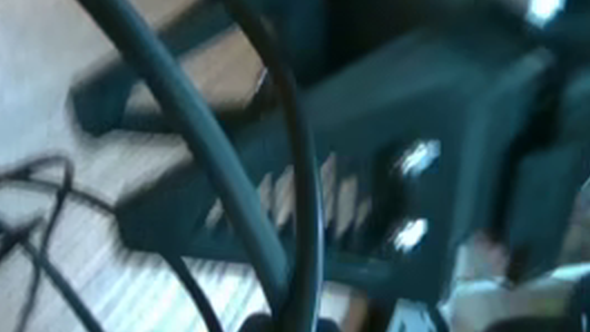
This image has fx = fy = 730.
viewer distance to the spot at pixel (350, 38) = 193 millimetres.
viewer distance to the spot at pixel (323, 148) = 146 millimetres.
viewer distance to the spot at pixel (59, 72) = 356 millimetres.
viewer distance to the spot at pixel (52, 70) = 352 millimetres.
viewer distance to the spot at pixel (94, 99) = 185 millimetres.
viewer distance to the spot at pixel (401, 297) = 174 millimetres.
